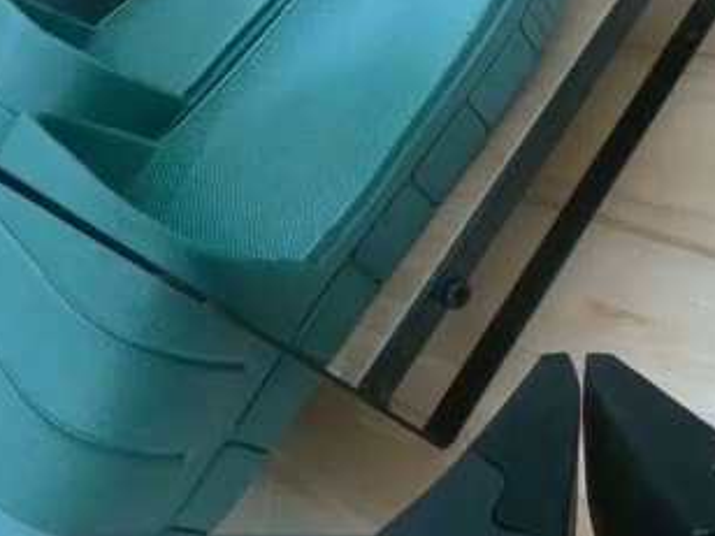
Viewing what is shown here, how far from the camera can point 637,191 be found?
0.744 feet

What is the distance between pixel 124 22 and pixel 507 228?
167 mm

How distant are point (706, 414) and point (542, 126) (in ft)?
0.30

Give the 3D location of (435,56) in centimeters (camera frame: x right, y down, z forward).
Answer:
(2.2, -5.8, 20.2)

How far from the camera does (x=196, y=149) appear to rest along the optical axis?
0.785 feet

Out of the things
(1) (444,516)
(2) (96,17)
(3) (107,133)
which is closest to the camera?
(1) (444,516)

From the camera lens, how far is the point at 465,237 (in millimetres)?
202

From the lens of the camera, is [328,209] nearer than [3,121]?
Yes

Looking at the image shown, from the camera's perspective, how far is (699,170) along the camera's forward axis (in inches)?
8.54

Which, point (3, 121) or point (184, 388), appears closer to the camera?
point (184, 388)

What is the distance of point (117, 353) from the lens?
7.11 inches

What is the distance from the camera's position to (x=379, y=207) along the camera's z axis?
0.20m

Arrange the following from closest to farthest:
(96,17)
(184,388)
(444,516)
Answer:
(444,516) < (184,388) < (96,17)

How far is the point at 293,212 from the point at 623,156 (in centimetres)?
11.1

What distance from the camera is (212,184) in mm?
227

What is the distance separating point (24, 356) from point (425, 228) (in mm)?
103

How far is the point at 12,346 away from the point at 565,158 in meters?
0.17

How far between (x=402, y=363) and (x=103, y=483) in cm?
7.5

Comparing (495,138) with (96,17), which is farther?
(96,17)

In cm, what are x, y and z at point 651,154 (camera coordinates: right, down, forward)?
(9.5, -3.7, 23.0)

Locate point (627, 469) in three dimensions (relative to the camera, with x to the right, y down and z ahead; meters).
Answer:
(0.028, 0.021, 0.073)

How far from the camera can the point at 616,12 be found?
213 millimetres

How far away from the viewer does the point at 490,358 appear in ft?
0.75
